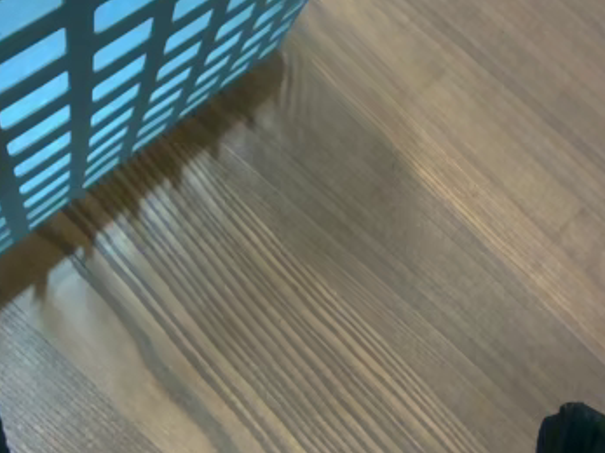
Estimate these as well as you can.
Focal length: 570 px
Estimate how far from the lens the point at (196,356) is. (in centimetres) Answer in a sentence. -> The estimated depth of the point at (196,356) from the camera is 35 cm.
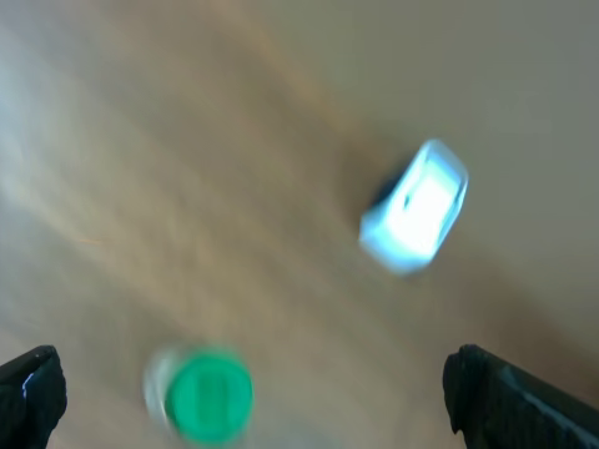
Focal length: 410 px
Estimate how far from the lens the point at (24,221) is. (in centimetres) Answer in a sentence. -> The estimated depth of the point at (24,221) from the camera is 33 cm.
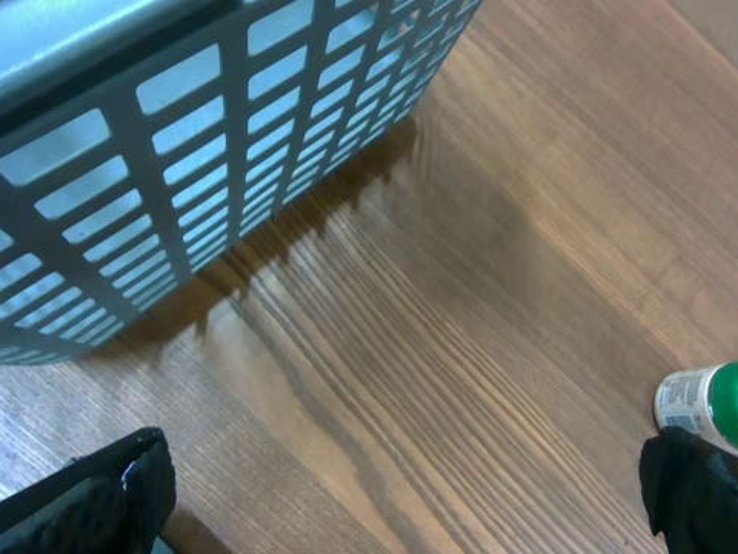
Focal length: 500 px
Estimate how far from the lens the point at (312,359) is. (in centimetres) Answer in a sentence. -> The estimated depth of the point at (312,359) from the camera is 36 cm.
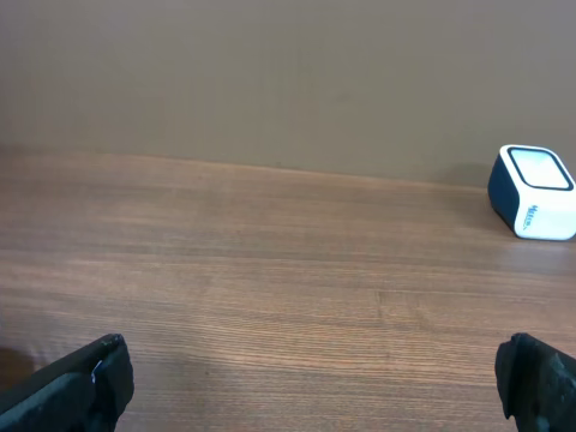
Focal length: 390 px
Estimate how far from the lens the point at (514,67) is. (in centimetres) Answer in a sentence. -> The estimated depth of the point at (514,67) from the camera is 52 cm.
